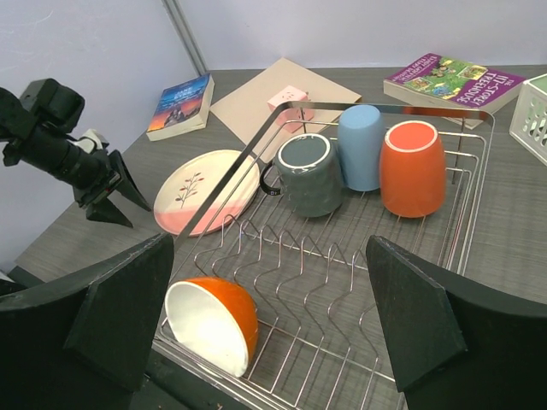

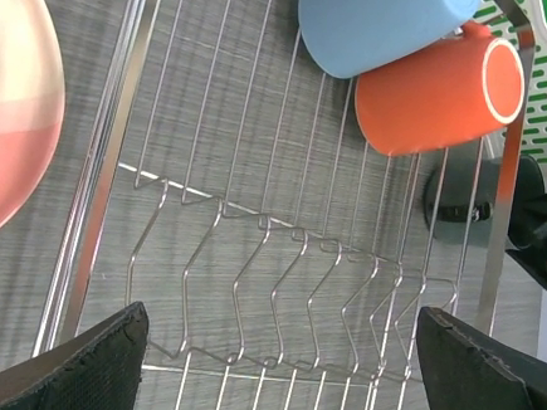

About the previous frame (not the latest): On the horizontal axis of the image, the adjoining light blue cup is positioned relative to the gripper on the right.
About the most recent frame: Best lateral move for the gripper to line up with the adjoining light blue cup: right.
